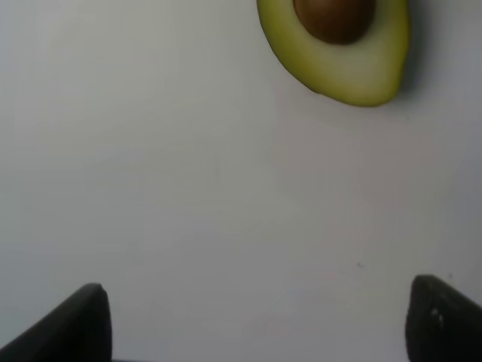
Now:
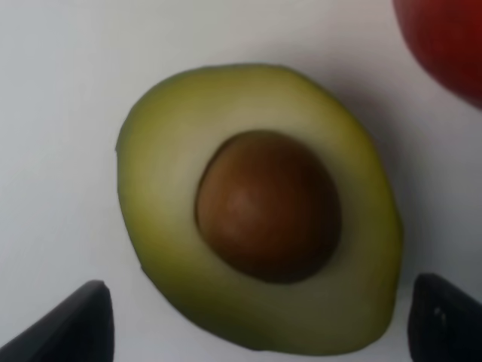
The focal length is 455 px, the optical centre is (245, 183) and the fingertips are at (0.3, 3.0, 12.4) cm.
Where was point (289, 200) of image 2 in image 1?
out of view
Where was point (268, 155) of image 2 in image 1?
out of view
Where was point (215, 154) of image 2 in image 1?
out of view
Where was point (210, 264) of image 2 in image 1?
[295, 27]
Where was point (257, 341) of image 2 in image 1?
[317, 86]
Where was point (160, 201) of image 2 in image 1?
out of view
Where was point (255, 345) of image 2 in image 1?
[315, 88]
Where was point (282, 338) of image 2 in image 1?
[331, 87]
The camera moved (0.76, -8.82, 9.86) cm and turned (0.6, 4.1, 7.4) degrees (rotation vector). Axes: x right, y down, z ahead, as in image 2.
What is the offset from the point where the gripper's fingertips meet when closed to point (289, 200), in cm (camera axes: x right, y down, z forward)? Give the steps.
Same point in image 1: out of view, so can't triangulate
Estimated depth ~ 10.7 cm
Right of the camera = (x - centre x) * depth / focal length = (289 - 245) * 10.7 / 455 = 1.0 cm
Down from the camera = (y - centre y) * depth / focal length = (200 - 183) * 10.7 / 455 = 0.4 cm
Offset = (right, down, depth) - fingertips = (1.0, 0.4, 10.7) - (0.3, 3.0, 12.4) = (0.7, -2.6, -1.7) cm
If I closed now, would that point be between the fingertips? no
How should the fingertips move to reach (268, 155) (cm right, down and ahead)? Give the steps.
Same point in image 1: out of view, so can't triangulate
Estimated depth ~ 11.0 cm
Right of the camera = (x - centre x) * depth / focal length = (268 - 245) * 11.0 / 455 = 0.6 cm
Down from the camera = (y - centre y) * depth / focal length = (155 - 183) * 11.0 / 455 = -0.7 cm
Offset = (right, down, depth) - fingertips = (0.6, -0.7, 11.0) - (0.3, 3.0, 12.4) = (0.3, -3.7, -1.4) cm
If I closed now, would that point be between the fingertips? no
